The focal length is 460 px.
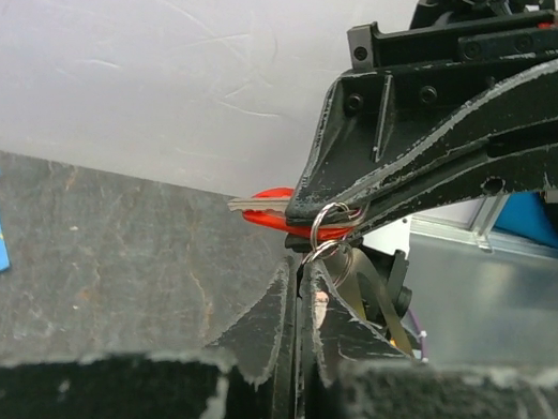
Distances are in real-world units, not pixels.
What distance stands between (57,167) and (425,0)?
0.643 meters

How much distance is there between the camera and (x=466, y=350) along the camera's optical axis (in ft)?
1.907

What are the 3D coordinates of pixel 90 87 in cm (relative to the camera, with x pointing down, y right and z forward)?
(-18.9, -29.0, 73.1)

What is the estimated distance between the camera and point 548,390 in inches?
1.21

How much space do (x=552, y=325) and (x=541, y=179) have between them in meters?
0.584

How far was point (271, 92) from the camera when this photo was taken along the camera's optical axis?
70.9 centimetres

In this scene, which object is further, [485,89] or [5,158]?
[5,158]

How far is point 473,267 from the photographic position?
0.722 meters

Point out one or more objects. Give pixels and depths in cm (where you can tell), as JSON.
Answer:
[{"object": "key", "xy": [273, 209], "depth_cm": 16.3}, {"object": "thin silvery keyring", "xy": [329, 233]}]

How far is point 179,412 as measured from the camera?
0.103 ft

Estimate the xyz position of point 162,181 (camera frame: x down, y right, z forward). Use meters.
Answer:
(-0.048, -0.199, 0.807)

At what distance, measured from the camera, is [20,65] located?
2.372 feet

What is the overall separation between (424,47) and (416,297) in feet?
1.681

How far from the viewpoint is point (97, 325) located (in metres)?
0.529

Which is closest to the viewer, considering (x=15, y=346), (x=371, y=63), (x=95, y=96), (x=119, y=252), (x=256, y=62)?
(x=371, y=63)

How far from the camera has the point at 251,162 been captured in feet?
2.559

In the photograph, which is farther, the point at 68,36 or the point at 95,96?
the point at 95,96

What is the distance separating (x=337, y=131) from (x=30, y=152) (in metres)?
0.767
